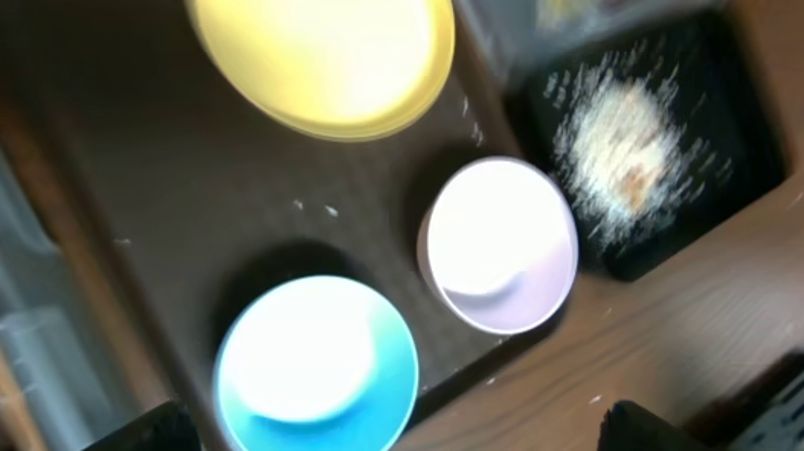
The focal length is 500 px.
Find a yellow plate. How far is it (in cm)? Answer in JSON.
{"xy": [330, 47], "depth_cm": 35.6}
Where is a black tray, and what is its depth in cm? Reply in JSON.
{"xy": [688, 47], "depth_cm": 48.5}
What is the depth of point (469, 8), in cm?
39.6
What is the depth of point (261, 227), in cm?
33.1
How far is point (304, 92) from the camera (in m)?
0.346
